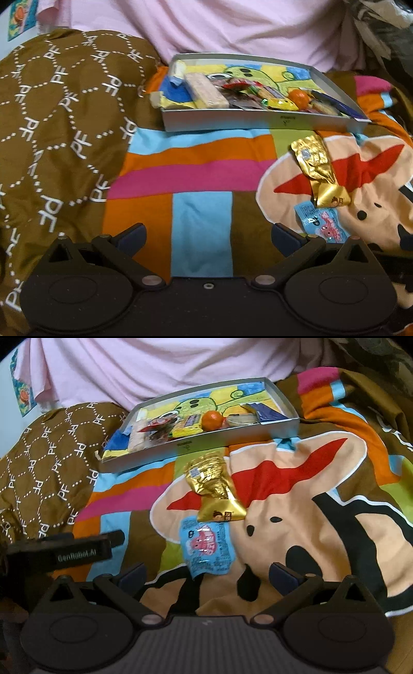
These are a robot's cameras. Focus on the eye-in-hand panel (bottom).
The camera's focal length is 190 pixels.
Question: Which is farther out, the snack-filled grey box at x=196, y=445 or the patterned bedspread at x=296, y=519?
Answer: The snack-filled grey box

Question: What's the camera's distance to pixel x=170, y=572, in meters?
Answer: ~0.220 meters

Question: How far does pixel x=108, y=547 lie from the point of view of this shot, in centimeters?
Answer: ~14.3 centimeters

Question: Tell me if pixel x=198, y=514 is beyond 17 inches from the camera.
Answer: No

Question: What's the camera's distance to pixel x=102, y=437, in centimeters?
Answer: ~36.8 centimeters

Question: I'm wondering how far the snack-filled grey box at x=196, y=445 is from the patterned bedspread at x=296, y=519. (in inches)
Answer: ~7.2 inches

